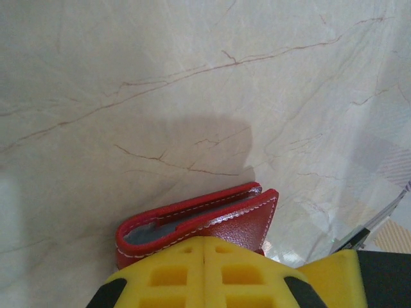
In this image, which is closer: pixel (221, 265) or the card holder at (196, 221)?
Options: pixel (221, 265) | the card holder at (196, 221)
pixel (221, 265)
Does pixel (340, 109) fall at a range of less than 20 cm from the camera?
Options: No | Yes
Yes
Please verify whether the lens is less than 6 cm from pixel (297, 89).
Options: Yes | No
No
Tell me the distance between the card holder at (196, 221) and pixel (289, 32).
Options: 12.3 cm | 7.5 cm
7.5 cm
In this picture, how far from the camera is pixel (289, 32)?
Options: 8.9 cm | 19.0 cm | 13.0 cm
8.9 cm
